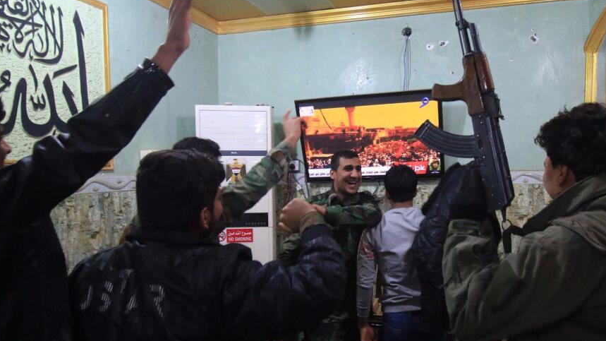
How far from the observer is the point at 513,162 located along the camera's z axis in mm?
3149

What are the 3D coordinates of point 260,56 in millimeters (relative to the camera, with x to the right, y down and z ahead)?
(-360, -1005, 3844)

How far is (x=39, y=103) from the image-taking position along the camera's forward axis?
2.42m

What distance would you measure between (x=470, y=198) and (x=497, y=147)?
25 cm

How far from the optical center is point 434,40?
333 centimetres

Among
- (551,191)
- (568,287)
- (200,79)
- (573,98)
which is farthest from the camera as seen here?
(200,79)

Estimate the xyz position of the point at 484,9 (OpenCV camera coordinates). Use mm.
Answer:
(1404, -1241, 3199)

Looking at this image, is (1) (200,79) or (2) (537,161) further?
(1) (200,79)

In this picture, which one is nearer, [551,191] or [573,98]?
[551,191]

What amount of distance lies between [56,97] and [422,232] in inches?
83.5

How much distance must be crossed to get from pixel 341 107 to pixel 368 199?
1.43 metres

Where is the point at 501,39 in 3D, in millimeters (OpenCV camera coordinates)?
(1526, -1002, 3161)

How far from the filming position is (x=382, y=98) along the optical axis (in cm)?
332

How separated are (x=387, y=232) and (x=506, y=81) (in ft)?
6.44

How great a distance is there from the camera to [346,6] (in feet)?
11.5

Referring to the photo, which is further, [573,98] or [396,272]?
[573,98]

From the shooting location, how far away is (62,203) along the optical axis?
2364mm

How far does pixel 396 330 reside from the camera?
1.85 meters

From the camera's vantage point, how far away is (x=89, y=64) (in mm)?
2710

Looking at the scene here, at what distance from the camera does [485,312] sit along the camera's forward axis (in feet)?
3.05

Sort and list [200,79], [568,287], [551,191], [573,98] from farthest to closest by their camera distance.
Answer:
[200,79], [573,98], [551,191], [568,287]

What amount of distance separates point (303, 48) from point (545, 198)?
2.31 m

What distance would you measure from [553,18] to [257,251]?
9.20 ft
